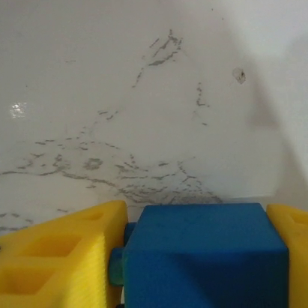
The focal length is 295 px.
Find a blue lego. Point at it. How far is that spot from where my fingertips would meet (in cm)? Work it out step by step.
Where the fingertips would meet: pixel (197, 218), depth ~ 9.5 cm
Blue lego: pixel (203, 259), depth ~ 6.9 cm
Ahead = object depth - fingertip depth = 6.9 - 9.5 = -2.6 cm
Right of the fingertips ~ 0.1 cm
Down from the fingertips ~ 0.2 cm
Straight-line distance = sqrt(ahead**2 + right**2 + down**2) = sqrt((-2.6)**2 + 0.1**2 + 0.2**2) = 2.6 cm
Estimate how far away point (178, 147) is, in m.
0.099
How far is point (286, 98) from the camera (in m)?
0.102
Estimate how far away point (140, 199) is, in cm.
10.0
